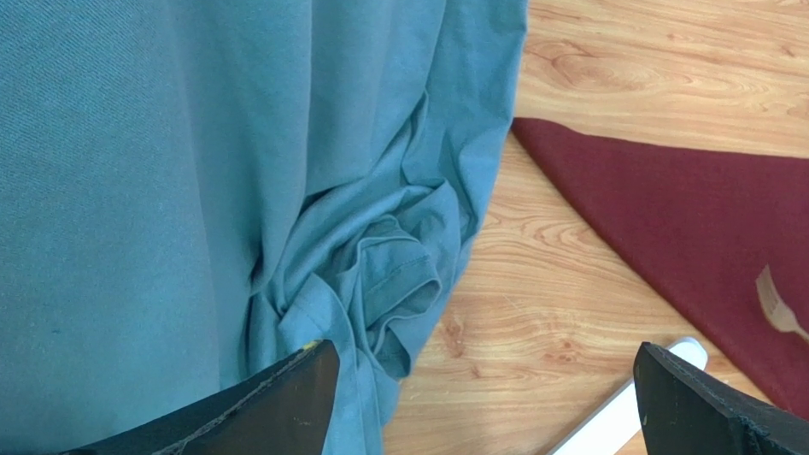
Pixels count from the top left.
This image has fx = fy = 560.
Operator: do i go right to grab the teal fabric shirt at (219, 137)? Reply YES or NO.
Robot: NO
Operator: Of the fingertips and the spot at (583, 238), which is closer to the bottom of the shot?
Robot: the fingertips
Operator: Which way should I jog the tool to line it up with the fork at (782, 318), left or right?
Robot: right
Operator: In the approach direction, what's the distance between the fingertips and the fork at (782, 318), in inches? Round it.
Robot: 9in
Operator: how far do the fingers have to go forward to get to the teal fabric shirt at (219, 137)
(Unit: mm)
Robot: 112mm
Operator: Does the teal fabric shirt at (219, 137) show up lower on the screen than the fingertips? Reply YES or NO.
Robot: NO
